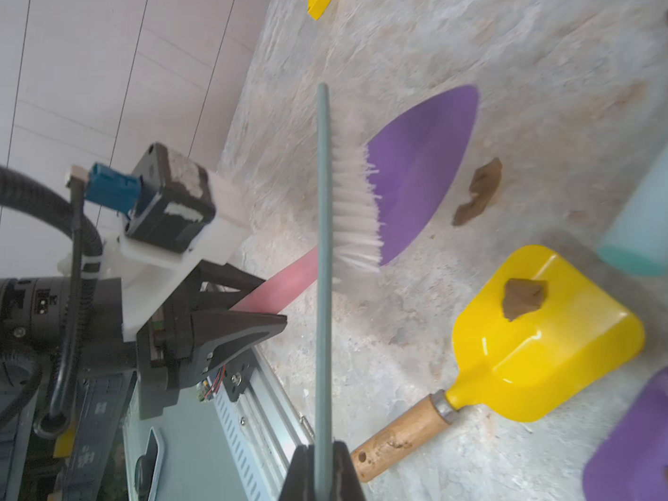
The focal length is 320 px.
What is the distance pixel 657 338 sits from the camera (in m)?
0.16

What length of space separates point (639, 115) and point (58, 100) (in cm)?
71.1

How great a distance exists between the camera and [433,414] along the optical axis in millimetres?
206

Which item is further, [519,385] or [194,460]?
[194,460]

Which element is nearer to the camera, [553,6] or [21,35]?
[553,6]

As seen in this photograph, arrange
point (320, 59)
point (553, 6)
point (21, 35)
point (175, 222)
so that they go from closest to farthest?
point (175, 222)
point (553, 6)
point (320, 59)
point (21, 35)

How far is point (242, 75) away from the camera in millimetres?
641

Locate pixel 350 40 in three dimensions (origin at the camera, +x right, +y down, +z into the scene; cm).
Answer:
(1.8, -22.7, 39.2)

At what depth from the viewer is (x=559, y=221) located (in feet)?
0.65

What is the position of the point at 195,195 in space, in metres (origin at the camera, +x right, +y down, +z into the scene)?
(-0.060, -0.021, 0.136)

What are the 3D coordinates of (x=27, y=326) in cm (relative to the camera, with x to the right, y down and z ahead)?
(-16.3, 3.8, 15.8)

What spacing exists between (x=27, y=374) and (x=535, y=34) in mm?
364

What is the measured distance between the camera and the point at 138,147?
594 millimetres

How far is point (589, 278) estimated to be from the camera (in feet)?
0.59

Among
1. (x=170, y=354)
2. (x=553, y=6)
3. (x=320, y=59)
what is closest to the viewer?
(x=170, y=354)

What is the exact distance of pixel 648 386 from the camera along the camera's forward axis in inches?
5.66

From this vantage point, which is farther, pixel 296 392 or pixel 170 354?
pixel 296 392

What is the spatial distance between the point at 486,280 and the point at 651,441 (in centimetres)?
10.4

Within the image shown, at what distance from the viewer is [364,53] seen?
36.9cm

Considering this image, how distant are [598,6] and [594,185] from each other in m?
0.10

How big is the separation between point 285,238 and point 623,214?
32.6 centimetres

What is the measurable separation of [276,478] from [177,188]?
32.5 cm

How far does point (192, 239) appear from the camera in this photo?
0.482 feet
